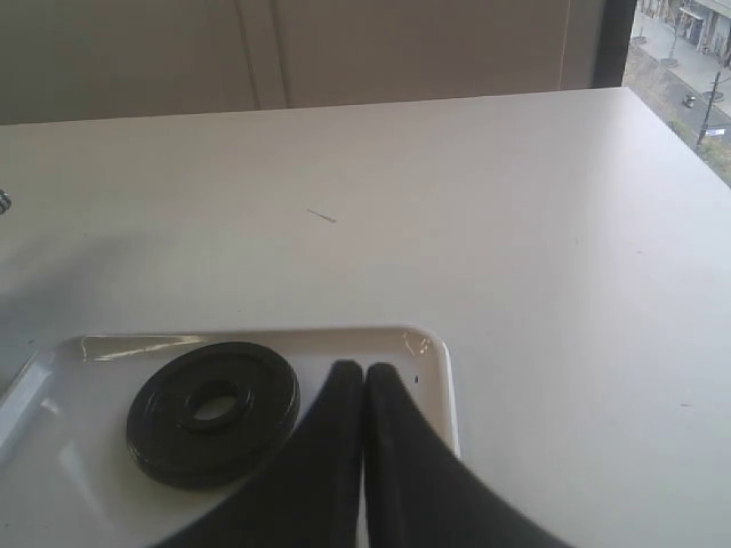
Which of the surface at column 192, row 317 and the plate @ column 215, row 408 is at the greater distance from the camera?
The surface at column 192, row 317
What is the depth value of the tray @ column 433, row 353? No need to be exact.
348 mm
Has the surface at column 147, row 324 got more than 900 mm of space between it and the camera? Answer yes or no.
No
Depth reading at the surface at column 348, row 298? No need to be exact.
402 mm
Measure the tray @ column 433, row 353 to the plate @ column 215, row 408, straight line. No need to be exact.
134 mm
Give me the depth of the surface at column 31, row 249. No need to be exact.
505 mm
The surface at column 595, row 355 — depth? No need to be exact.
335 mm
